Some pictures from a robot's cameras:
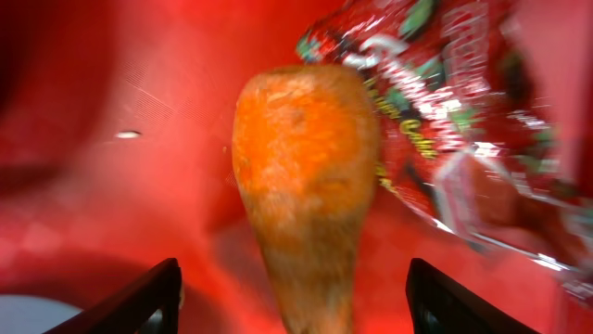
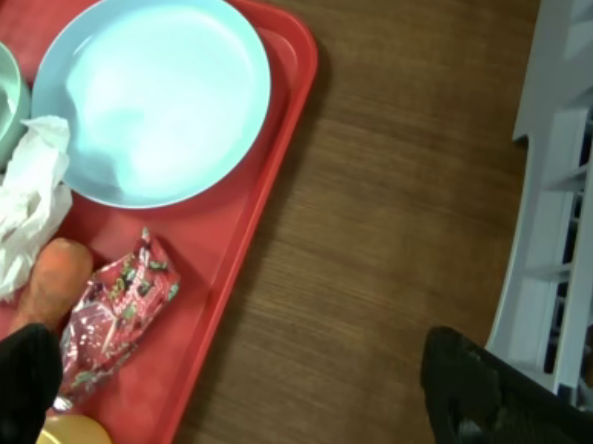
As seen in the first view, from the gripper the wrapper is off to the right.
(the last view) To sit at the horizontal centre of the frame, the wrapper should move right.
